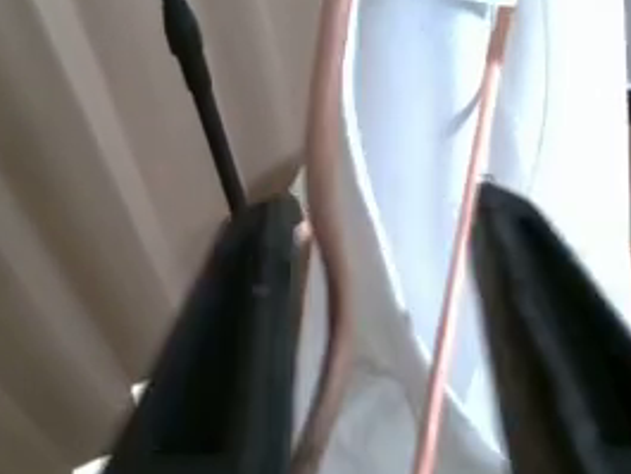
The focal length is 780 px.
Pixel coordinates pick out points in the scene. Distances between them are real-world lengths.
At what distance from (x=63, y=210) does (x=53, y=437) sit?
1.306 feet

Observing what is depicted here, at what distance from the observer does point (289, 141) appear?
1.541 meters

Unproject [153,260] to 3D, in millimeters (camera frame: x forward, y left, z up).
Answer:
(1258, 259, -37)

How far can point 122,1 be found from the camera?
3.542 feet

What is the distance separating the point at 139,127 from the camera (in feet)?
3.978

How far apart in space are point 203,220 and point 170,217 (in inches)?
3.49

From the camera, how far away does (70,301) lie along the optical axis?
1206 mm

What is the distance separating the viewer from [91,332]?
1263 millimetres

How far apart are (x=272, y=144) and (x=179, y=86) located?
1.053 feet

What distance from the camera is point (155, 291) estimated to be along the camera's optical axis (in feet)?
4.262

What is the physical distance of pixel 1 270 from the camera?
1.013m

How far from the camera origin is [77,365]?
3.946 feet

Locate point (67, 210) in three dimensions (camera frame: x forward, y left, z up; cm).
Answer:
(112.6, 35.5, 3.8)

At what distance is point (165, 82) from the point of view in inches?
46.98

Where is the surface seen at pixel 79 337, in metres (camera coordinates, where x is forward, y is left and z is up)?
(1.215, 0.366, -0.155)
